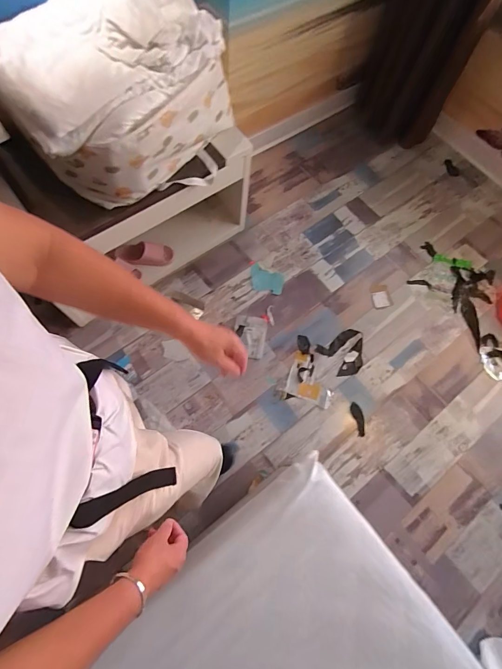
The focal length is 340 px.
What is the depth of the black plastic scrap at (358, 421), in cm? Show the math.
Opposite edges: (352, 402), (364, 436)
True size ≈ 14.9 cm
Size in pixels = sqrt((364 - 352)^2 + (436 - 402)^2) = 36 px
Distance = focal length * true size / size in pixels = 340 * 14.9 / 36 = 140.7 cm
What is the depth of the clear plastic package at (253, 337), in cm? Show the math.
Opposite edges: (251, 316), (251, 359)
True size ≈ 18.8 cm
Size in pixels = 359 - 316 = 43 px
Distance = focal length * true size / size in pixels = 340 * 18.8 / 43 = 148.7 cm
